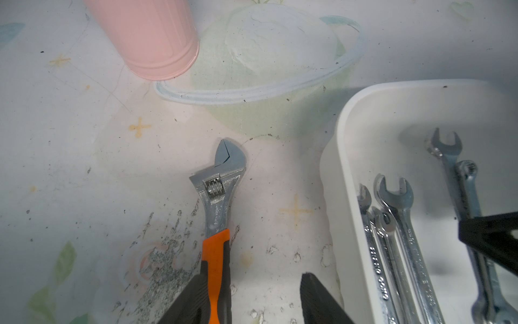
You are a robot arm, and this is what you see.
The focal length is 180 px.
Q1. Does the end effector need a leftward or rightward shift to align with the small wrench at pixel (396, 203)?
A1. Pretty sure it's right.

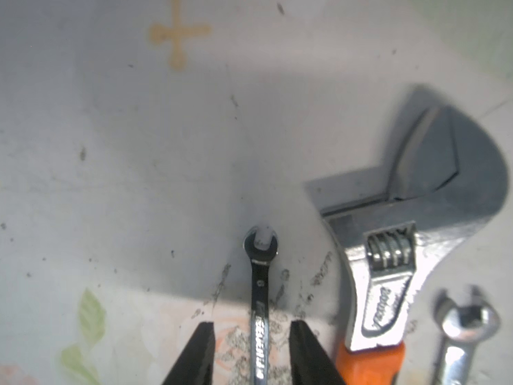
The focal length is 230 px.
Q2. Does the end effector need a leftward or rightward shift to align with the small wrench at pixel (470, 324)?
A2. Pretty sure it's right.

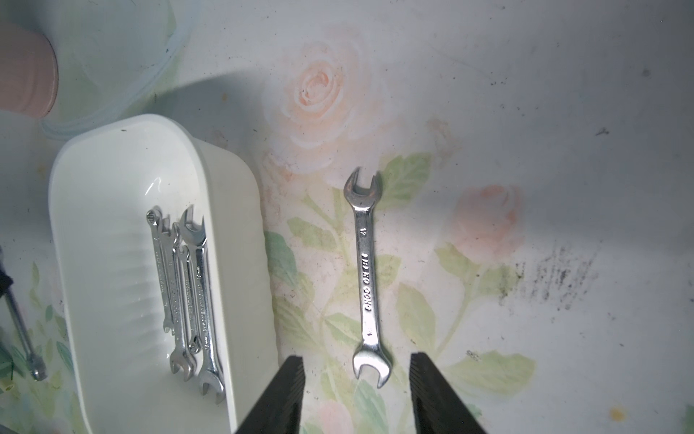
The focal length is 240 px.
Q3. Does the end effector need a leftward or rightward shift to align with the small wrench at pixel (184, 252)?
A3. Pretty sure it's left.

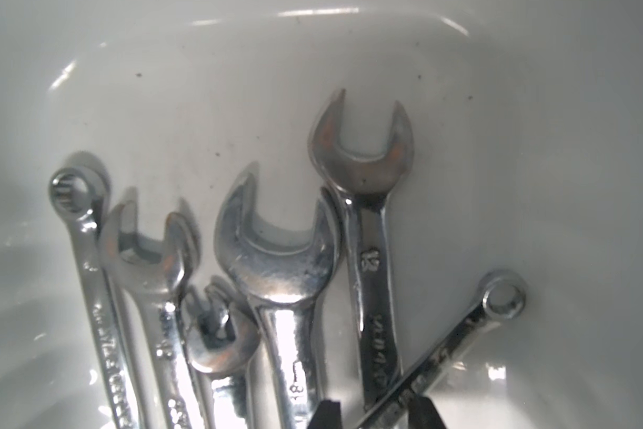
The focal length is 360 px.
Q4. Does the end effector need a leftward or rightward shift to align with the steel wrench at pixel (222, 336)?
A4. Pretty sure it's left.

